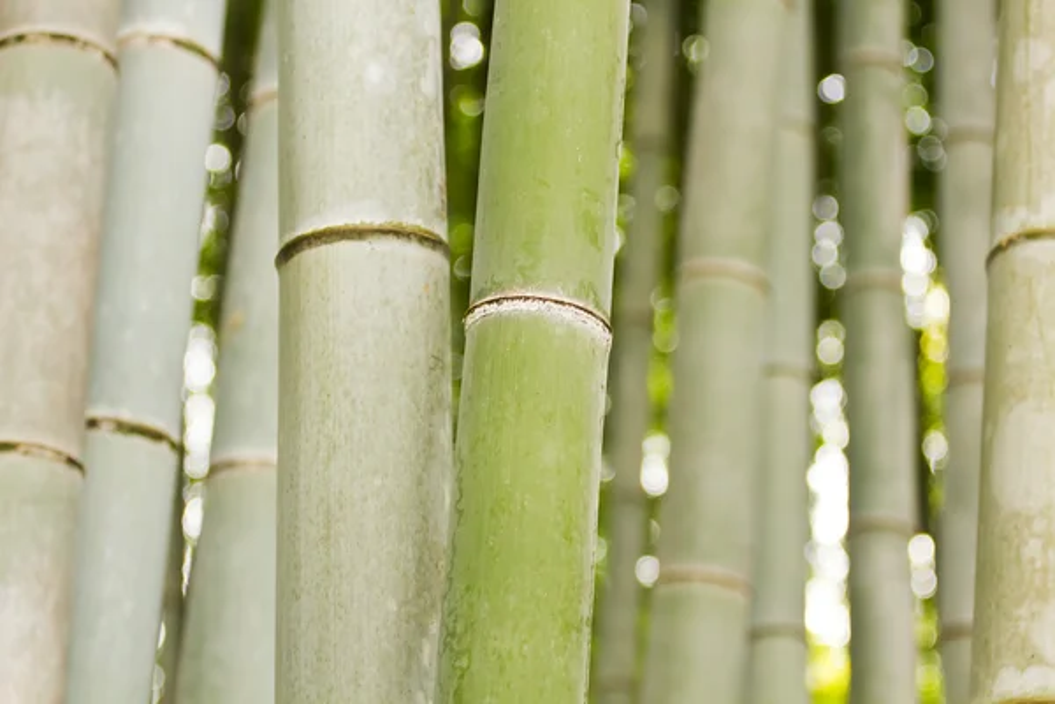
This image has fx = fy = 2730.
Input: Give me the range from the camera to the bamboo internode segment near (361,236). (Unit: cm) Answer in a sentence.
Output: In camera coordinates, the bamboo internode segment near (361,236) has a depth of 188.3 cm.
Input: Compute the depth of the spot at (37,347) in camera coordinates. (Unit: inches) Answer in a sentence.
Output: From the viewpoint of this photo, the spot at (37,347) is 82.2 in away.
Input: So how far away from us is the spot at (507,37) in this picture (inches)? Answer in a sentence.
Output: In camera coordinates, the spot at (507,37) has a depth of 75.7 in.
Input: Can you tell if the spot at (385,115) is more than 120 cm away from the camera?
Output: Yes
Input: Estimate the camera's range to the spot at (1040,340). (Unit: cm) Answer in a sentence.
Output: The spot at (1040,340) has a depth from the camera of 200.2 cm.
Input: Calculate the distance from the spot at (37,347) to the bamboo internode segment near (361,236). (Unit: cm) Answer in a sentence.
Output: Taking depth into account, the spot at (37,347) and the bamboo internode segment near (361,236) are 34.0 cm apart.
